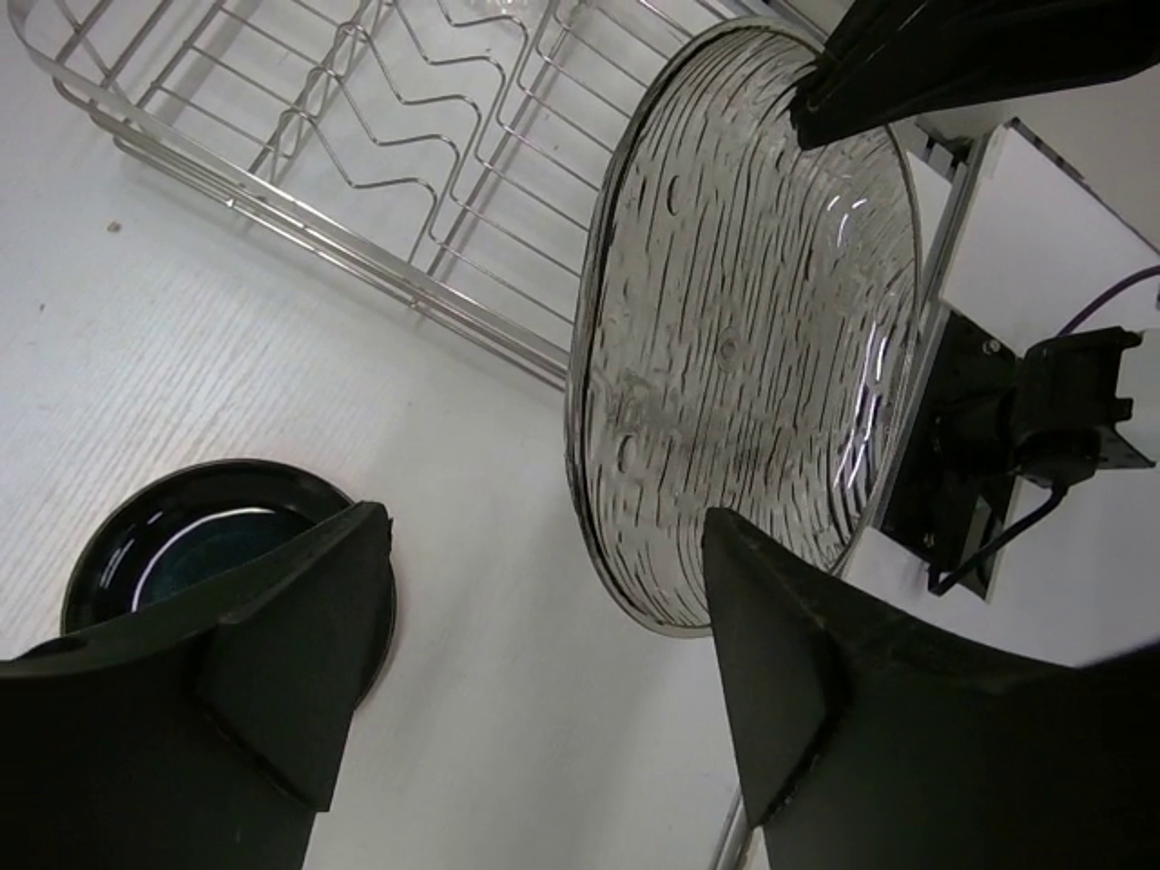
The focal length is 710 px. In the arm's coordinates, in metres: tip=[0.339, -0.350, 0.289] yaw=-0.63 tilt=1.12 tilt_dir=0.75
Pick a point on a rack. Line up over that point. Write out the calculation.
Rack: pixel (425, 144)
Where the gripper would land: (390, 561)
Error right in the image ≈ 0.007 m
Error up in the image ≈ 0.257 m
Image right, in the arm's axes = (cos(yaw), sin(yaw)) = (cos(-0.63), sin(-0.63)) = (0.808, -0.589)
Image up, in the arm's axes = (-sin(yaw), cos(yaw)) = (0.589, 0.808)
Move = error right × image right + error up × image up = 0.007 × (0.808, -0.589) + 0.257 × (0.589, 0.808) = (0.157, 0.204) m
Target = tip + move = (0.339, -0.350) + (0.157, 0.204) = (0.496, -0.146) m
Length of the move = √(0.157² + 0.204²) = 0.257 m
Lined up before moving (within 0.02 m)? 0.257 ≥ 0.02, so no
